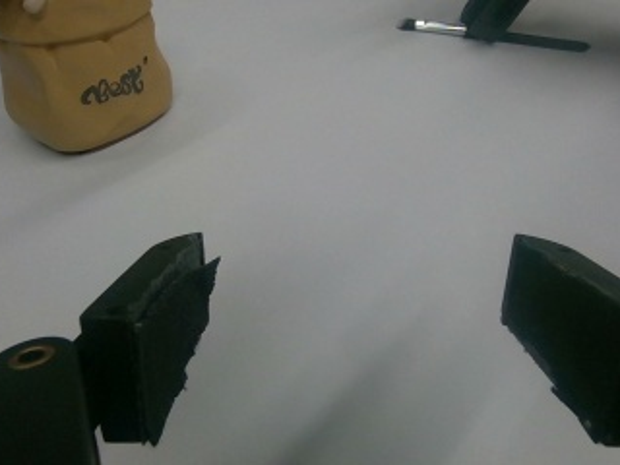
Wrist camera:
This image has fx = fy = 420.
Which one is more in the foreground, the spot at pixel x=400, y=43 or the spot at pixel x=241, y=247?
the spot at pixel x=241, y=247

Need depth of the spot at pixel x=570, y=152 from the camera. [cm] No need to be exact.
approximately 26cm

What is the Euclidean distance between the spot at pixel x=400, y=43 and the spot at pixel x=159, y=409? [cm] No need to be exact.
approximately 32cm

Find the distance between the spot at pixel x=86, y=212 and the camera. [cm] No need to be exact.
approximately 21cm

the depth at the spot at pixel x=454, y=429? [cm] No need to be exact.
approximately 15cm

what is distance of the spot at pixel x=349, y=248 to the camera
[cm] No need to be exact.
approximately 20cm

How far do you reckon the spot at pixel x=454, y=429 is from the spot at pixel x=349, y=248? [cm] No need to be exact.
approximately 9cm

